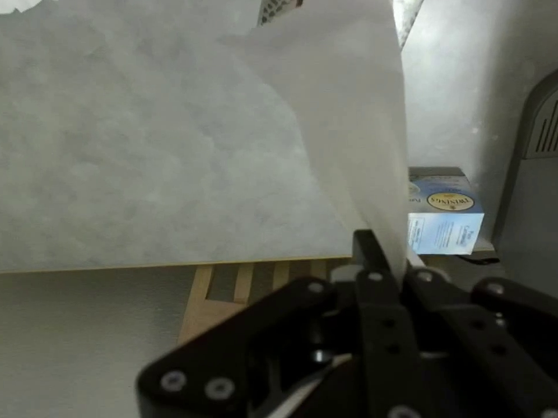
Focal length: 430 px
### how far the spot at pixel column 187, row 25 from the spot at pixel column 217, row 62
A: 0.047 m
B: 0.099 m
A: 0.047 m

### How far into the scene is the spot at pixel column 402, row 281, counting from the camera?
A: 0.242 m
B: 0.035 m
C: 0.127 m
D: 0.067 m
C: 0.127 m

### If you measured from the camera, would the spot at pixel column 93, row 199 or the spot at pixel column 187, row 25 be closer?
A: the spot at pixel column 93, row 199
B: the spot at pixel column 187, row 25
B: the spot at pixel column 187, row 25

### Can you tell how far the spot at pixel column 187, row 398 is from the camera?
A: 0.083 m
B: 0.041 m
A: 0.083 m

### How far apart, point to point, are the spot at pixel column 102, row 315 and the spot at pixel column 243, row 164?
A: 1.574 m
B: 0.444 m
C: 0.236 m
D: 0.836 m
B: 0.444 m

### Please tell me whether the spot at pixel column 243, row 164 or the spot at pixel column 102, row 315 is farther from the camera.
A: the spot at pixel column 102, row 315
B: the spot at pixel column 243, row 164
A: the spot at pixel column 102, row 315

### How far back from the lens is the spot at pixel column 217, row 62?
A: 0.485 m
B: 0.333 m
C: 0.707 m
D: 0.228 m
A: 0.485 m

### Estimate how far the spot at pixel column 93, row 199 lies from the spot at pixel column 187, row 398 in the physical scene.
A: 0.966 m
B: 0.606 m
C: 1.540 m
B: 0.606 m

